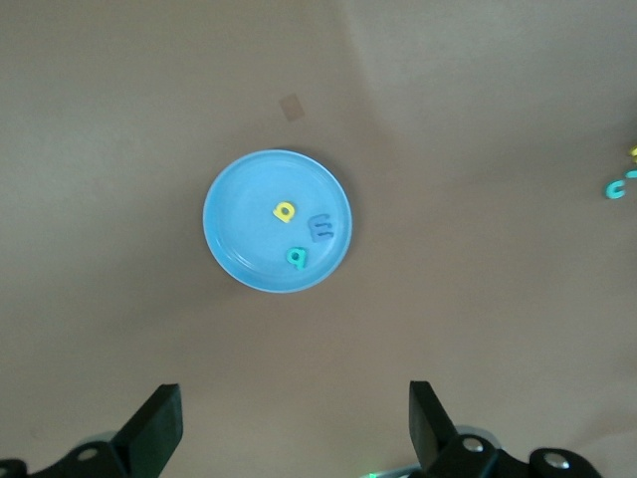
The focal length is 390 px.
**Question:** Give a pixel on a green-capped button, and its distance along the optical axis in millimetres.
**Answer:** Green-capped button not found

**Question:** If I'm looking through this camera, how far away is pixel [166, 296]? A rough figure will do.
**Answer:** 573 millimetres

